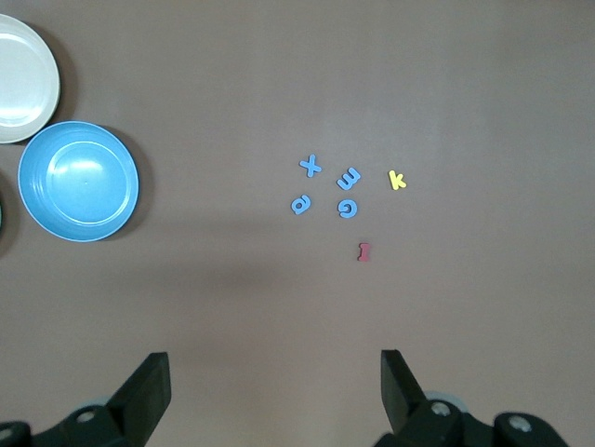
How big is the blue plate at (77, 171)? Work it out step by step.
Physical size ≈ 19.7 cm
Edges: (78, 121), (78, 240)
Apparent size = 240 - 121 = 119 px
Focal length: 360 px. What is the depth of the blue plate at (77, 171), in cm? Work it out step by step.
Depth = focal length · physical size / apparent size = 360 · 19.7 / 119 = 59.6 cm
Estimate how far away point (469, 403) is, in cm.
67.1
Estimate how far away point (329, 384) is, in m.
0.67
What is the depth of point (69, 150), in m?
0.60
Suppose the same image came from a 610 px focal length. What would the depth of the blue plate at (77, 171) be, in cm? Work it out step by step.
Depth = focal length · physical size / apparent size = 610 · 19.7 / 119 = 101.0 cm
